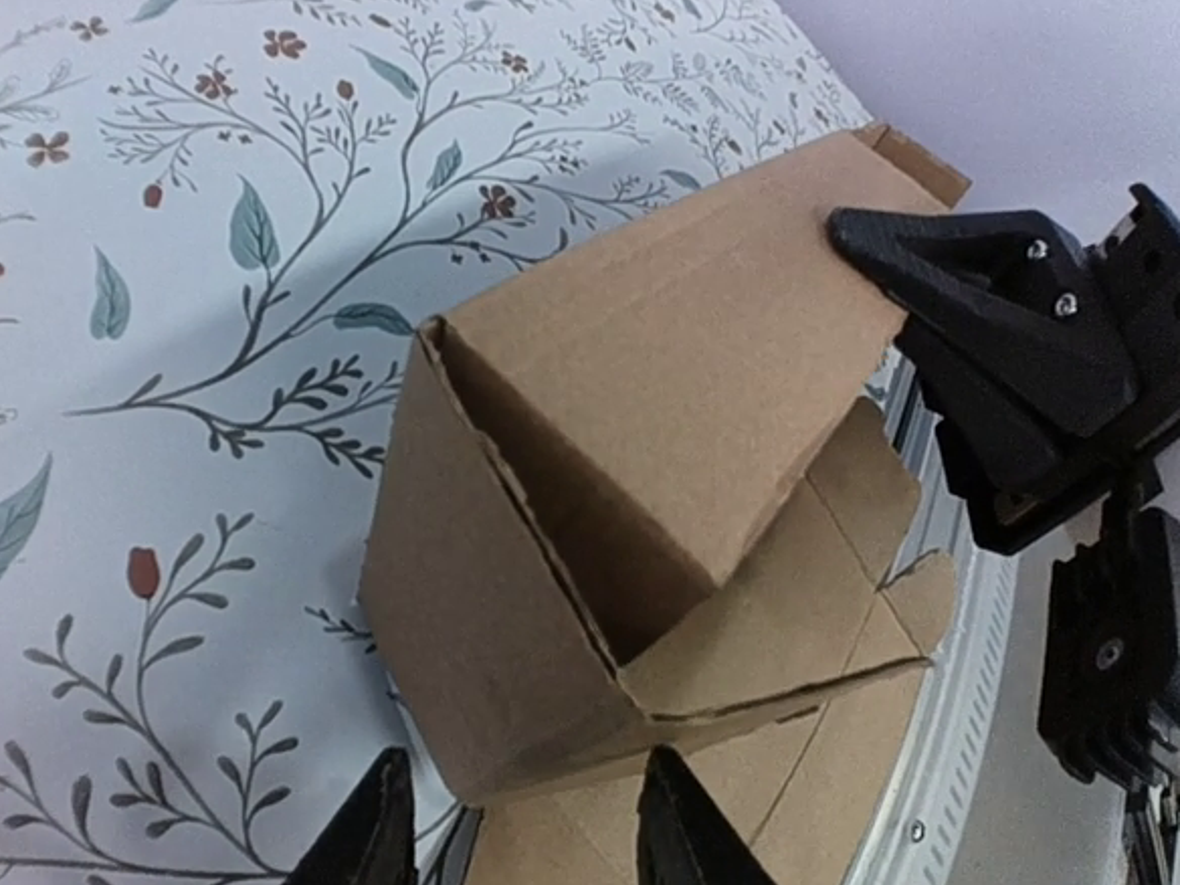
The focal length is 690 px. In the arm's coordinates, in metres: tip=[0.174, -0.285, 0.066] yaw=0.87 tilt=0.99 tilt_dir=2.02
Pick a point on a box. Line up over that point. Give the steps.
Box: pixel (661, 354)
Going straight down, the gripper lands at: (377, 759)
Gap right in the image: about 0.003 m
Gap up in the image: about 0.059 m
Image right, in the arm's axes = (cos(yaw), sin(yaw)) = (cos(0.87), sin(0.87)) = (0.645, 0.764)
Image up, in the arm's axes = (-sin(yaw), cos(yaw)) = (-0.764, 0.645)
Move = gap right * image right + gap up * image up = 0.003 * (0.645, 0.764) + 0.059 * (-0.764, 0.645) = (-0.043, 0.040) m
Target = tip + move = (0.174, -0.285) + (-0.043, 0.040) = (0.131, -0.245) m
Distance to move = sqrt((-0.043)^2 + 0.040^2) = 0.059 m
Already lined up (within 0.02 m)? 0.059 >= 0.02, so no
